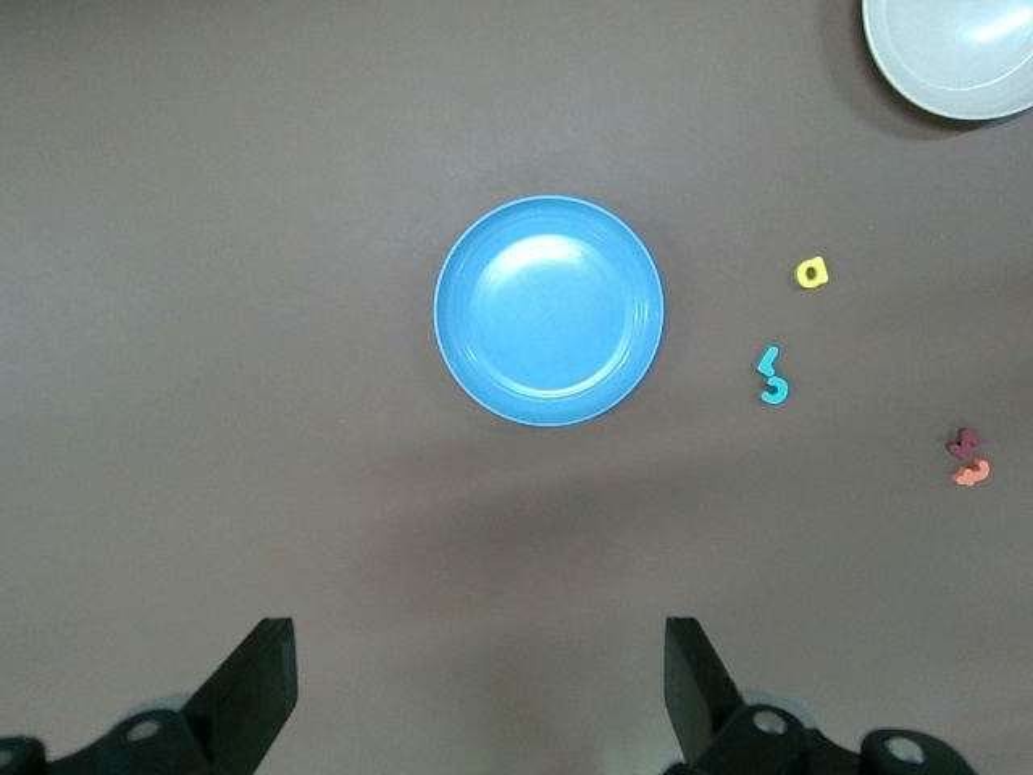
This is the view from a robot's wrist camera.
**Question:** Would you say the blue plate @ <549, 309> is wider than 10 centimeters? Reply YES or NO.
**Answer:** YES

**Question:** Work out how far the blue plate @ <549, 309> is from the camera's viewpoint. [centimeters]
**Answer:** 55.4 centimeters

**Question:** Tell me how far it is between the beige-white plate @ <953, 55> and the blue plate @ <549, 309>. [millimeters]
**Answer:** 390 millimeters

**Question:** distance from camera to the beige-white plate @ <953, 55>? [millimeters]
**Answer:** 510 millimeters

